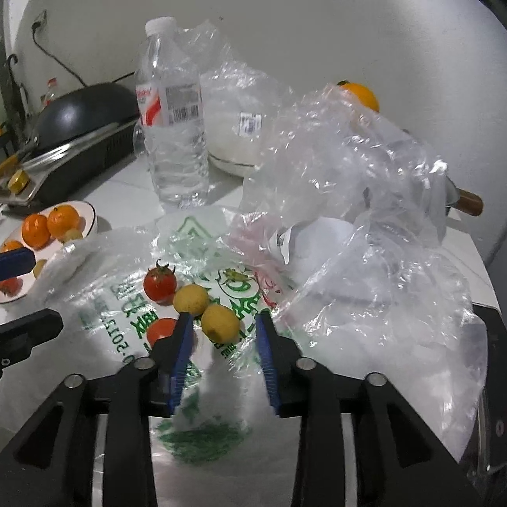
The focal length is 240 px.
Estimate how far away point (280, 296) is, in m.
0.162
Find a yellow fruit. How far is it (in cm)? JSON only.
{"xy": [219, 323], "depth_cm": 15.0}
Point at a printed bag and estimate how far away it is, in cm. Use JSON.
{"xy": [118, 305], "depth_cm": 18.9}
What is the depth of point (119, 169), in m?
0.426
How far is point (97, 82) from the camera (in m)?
0.533
